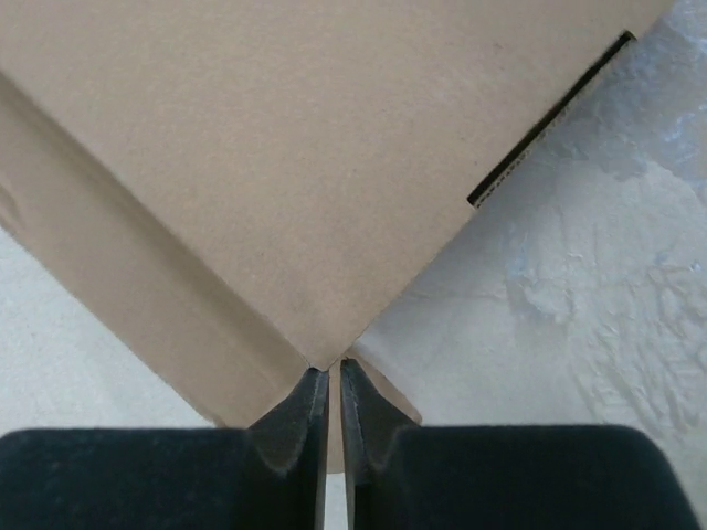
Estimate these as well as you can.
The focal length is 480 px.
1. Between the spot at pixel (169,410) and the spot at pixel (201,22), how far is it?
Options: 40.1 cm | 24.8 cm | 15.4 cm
15.4 cm
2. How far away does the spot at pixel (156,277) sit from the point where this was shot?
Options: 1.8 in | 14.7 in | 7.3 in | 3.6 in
7.3 in
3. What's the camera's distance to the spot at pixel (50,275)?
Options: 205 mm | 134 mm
205 mm
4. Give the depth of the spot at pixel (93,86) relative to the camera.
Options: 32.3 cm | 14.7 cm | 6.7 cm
14.7 cm
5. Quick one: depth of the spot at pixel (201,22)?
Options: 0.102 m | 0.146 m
0.146 m
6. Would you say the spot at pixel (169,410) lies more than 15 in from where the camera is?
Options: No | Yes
No
